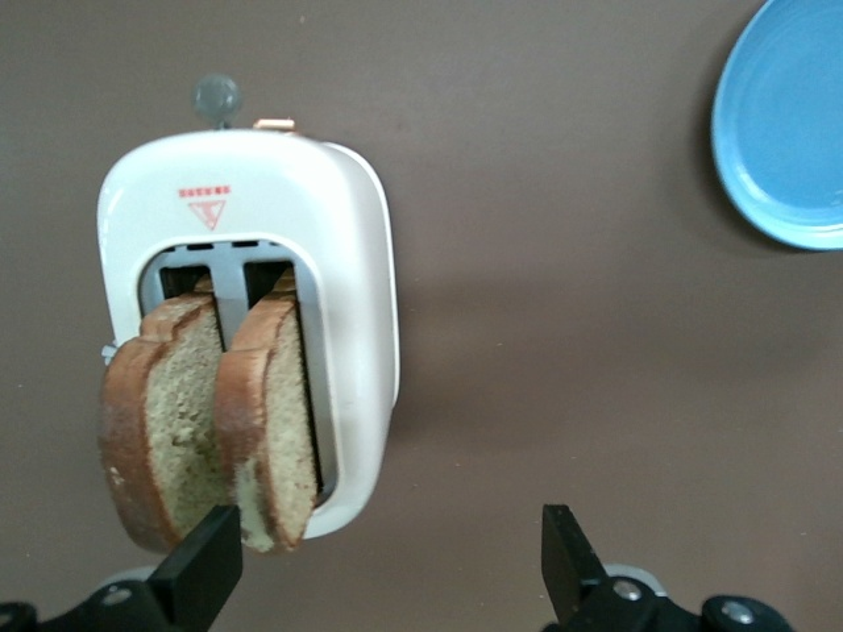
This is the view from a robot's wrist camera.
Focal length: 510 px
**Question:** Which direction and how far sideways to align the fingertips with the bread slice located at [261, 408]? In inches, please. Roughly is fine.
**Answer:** 2 inches to the left.

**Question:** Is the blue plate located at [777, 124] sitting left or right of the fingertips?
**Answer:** Looks like right.

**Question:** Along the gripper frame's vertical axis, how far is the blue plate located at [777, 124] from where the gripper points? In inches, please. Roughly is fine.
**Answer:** Move 7 inches up.

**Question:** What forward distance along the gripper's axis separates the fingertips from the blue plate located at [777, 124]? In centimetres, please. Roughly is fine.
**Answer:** Close to 23 centimetres.

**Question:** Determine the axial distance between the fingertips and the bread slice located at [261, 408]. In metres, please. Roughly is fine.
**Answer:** Around 0.03 metres forward.

